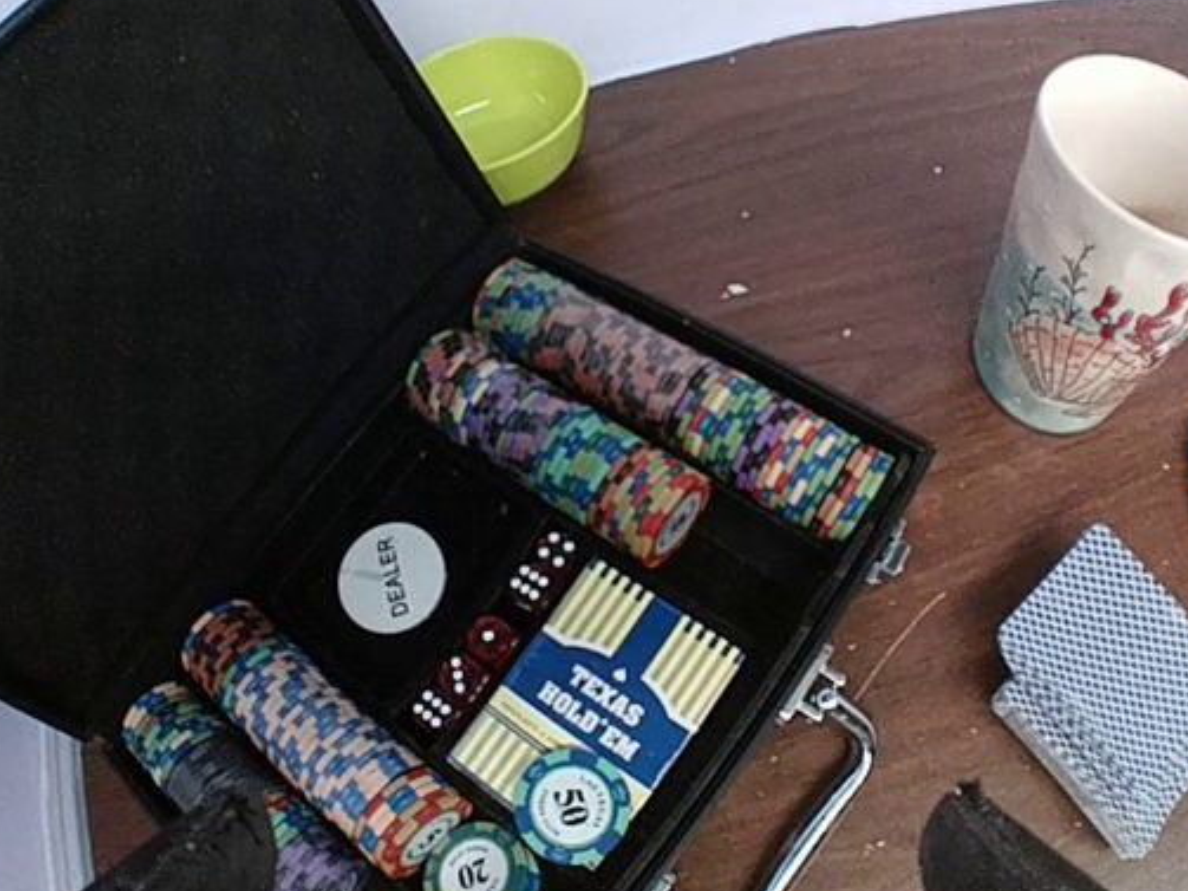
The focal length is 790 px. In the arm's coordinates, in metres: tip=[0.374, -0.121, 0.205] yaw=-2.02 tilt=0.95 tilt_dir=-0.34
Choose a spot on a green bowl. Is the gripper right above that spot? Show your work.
Green bowl: pixel (511, 95)
Spot straight below the gripper: (675, 843)
Offset right in the picture ~ -0.075 m
Offset up in the picture ~ 0.371 m
Picture right, in the arm's axes = (cos(yaw), sin(yaw)) = (cos(-2.02), sin(-2.02)) = (-0.434, -0.901)
Picture up, in the arm's axes = (-sin(yaw), cos(yaw)) = (0.901, -0.434)
Move = offset right * picture right + offset up * picture up = -0.075 * (-0.434, -0.901) + 0.371 * (0.901, -0.434) = (0.367, -0.093) m
Goal = tip + move = (0.374, -0.121) + (0.367, -0.093) = (0.741, -0.214) m
Distance to move = sqrt(0.367**2 + (-0.093)**2) = 0.379 m
Lined up (within 0.02 m)? 0.379 >= 0.02, so no
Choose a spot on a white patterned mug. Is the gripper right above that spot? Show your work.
White patterned mug: pixel (1177, 173)
Spot straight below the gripper: (675, 843)
Offset right in the picture ~ 0.207 m
Offset up in the picture ~ 0.202 m
Picture right, in the arm's axes = (cos(yaw), sin(yaw)) = (cos(-2.02), sin(-2.02)) = (-0.434, -0.901)
Picture up, in the arm's axes = (-sin(yaw), cos(yaw)) = (0.901, -0.434)
Move = offset right * picture right + offset up * picture up = 0.207 * (-0.434, -0.901) + 0.202 * (0.901, -0.434) = (0.092, -0.274) m
Goal = tip + move = (0.374, -0.121) + (0.092, -0.274) = (0.466, -0.395) m
Distance to move = sqrt(0.092**2 + (-0.274)**2) = 0.289 m
Lined up (within 0.02 m)? 0.289 >= 0.02, so no
